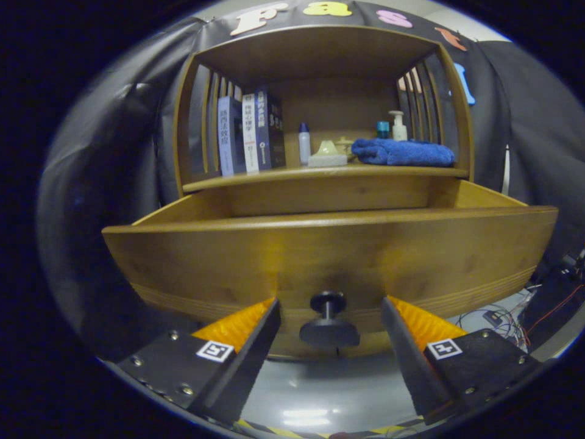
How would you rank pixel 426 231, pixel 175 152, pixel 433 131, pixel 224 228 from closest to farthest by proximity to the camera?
pixel 426 231 → pixel 224 228 → pixel 175 152 → pixel 433 131

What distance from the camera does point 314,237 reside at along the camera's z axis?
120 millimetres

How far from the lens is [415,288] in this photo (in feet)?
0.40

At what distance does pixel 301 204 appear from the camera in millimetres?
450

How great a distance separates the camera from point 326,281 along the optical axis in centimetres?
13.1

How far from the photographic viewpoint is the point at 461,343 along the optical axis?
0.05 metres

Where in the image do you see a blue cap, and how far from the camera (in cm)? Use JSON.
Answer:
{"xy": [303, 128], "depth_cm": 50.2}

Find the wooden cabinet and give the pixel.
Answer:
(322,55)

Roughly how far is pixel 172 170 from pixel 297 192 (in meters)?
0.50

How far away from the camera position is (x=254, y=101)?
0.43 m

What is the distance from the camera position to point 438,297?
0.12 m

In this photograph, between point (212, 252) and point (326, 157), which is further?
point (326, 157)

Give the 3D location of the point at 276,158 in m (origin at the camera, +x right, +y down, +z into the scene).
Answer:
(-0.048, -0.191, 0.529)

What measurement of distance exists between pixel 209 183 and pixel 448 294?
38.2 cm

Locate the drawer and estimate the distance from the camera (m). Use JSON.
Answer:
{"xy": [328, 256], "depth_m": 0.123}

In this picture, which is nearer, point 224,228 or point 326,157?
point 224,228

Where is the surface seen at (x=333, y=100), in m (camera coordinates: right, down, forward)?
(0.110, -0.452, 0.539)

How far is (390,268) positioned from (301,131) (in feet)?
1.64

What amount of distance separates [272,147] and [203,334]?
1.636 ft

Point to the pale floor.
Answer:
[316, 390]

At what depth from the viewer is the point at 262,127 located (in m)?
0.45
